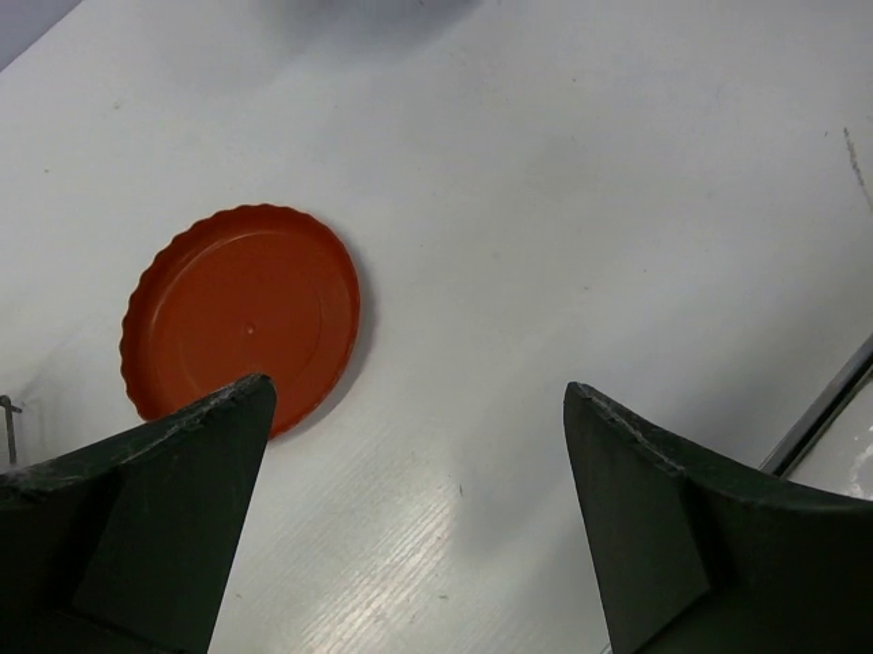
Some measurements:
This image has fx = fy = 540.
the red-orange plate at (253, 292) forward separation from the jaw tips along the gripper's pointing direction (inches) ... 7.0
